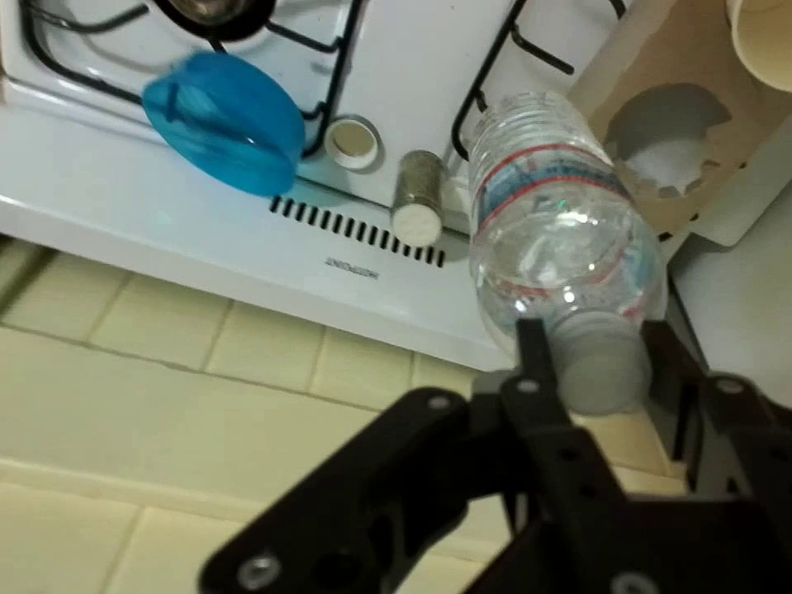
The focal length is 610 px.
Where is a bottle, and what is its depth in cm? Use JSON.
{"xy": [565, 258], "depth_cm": 18.0}
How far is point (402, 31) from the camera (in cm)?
46.8
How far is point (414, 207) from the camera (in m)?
0.465
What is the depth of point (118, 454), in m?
0.404
